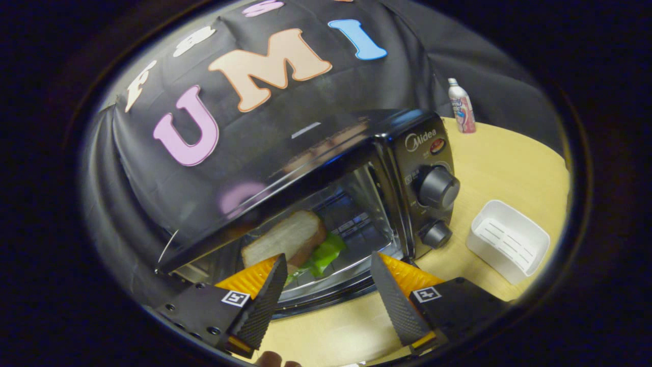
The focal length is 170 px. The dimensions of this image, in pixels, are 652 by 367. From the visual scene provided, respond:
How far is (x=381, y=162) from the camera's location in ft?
0.31

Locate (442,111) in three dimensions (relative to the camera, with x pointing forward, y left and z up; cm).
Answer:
(66.0, -62.0, 49.7)

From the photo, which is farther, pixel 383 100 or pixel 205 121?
pixel 383 100

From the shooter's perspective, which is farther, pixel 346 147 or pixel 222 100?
pixel 222 100

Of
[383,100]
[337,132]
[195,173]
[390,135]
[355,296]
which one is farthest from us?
[383,100]

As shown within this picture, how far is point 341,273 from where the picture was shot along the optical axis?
0.632 ft

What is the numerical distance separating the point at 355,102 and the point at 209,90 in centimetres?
54.7

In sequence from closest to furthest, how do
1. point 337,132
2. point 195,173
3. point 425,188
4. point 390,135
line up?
point 390,135, point 425,188, point 337,132, point 195,173

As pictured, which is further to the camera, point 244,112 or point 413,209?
point 244,112

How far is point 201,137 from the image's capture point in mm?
432

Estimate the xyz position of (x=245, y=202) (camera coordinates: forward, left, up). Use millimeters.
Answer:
(96, 53, -9)

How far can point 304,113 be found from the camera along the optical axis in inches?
20.46

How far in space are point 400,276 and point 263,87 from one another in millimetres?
629

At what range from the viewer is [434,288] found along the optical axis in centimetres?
6.3

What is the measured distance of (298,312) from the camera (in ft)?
0.54

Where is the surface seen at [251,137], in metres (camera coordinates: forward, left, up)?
(0.502, 0.266, 0.208)

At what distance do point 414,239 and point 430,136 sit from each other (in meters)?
0.11

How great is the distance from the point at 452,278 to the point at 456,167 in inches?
10.56

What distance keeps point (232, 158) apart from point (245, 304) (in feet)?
1.91

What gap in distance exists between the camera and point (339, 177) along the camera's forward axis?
9.0cm

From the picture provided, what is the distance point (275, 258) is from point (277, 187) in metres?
0.08

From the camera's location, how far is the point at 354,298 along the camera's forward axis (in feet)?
0.54

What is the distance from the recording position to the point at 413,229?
0.431ft
